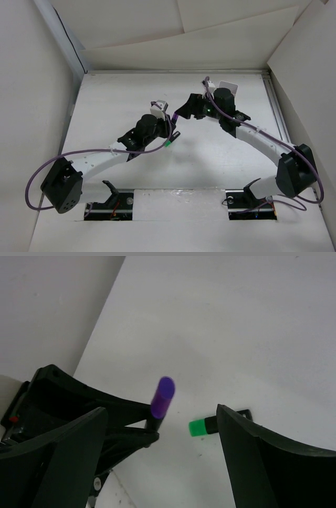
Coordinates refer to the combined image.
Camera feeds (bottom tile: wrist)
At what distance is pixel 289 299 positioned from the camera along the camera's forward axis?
0.993 ft

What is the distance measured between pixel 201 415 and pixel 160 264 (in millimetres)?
396

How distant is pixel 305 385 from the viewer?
26.9 centimetres

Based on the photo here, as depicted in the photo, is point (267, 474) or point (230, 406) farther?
point (230, 406)

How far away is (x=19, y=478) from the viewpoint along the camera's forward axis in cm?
6.3

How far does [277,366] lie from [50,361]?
678 mm

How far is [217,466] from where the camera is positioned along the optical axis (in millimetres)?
326

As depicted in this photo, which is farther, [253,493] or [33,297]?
[33,297]

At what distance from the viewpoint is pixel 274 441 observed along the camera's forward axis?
0.08 m

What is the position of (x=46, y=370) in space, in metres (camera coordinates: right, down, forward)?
(-0.115, -0.013, 0.194)

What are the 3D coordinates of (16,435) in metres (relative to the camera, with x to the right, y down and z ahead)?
(-0.116, 0.039, 0.155)

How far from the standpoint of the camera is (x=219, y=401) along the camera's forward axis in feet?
1.13

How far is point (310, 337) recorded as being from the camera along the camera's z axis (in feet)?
0.91

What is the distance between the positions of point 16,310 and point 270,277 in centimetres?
63.8

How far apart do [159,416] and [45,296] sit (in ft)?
2.02

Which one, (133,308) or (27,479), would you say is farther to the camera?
(133,308)

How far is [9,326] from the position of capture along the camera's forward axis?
1.893 ft
